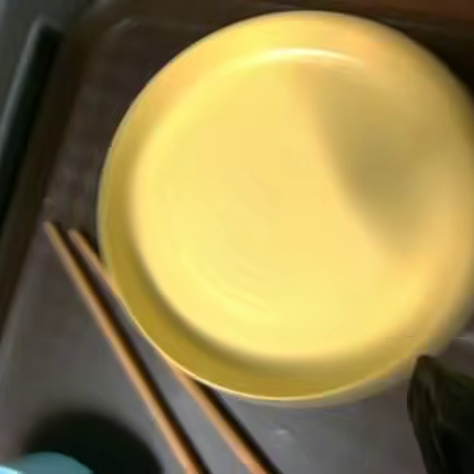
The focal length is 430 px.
Q1. What translation, sideways and vertical only, points the jaws at the plate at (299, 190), in inches? Return JSON. Count left and up as positive.
A1. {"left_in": -2.1, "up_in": 0.1}

Q2. Compute the distance along the gripper's forward axis from the finger tips to the chopstick at (174, 435). (in inches) Return JSON.
A2. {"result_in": 3.8}

Q3. how far ahead along the gripper direction is the plate
(in inches) Return JSON.
A3. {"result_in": 5.3}

